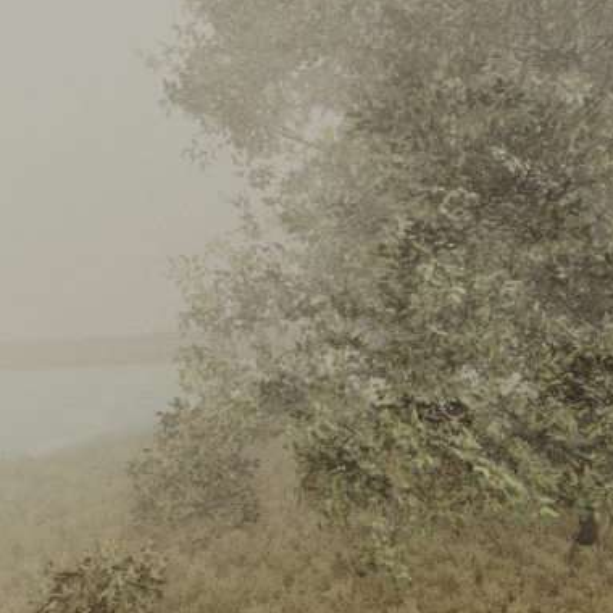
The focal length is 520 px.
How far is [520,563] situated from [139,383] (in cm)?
2086

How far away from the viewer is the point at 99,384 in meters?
27.0

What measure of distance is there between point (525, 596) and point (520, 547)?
1.54 m

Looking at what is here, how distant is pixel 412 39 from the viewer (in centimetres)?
785

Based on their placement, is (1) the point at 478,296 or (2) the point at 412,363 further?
(1) the point at 478,296

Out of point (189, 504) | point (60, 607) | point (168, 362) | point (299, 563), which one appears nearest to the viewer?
point (60, 607)

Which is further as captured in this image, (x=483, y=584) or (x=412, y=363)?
(x=483, y=584)

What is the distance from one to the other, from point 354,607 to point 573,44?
9.34 meters

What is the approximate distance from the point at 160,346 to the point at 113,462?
1654 centimetres

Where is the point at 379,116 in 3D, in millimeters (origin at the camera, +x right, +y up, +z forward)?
(954, 2568, 7503)

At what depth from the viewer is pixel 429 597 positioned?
9.77m

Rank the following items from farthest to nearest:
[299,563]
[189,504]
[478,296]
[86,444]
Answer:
[86,444] → [189,504] → [299,563] → [478,296]

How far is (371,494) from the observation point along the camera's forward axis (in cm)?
838

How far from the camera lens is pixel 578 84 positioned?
8059 mm

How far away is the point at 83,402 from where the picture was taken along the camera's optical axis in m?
24.0

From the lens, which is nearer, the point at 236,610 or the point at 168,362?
the point at 236,610

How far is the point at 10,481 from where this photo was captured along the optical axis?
14459 mm

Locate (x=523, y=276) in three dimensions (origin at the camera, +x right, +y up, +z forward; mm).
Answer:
(3218, 393, 8247)

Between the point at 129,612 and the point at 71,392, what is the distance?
20880 mm

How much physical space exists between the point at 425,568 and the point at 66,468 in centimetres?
1080

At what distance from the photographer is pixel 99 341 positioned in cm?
3336

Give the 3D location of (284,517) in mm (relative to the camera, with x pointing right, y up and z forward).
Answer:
(-590, -5230, 12321)
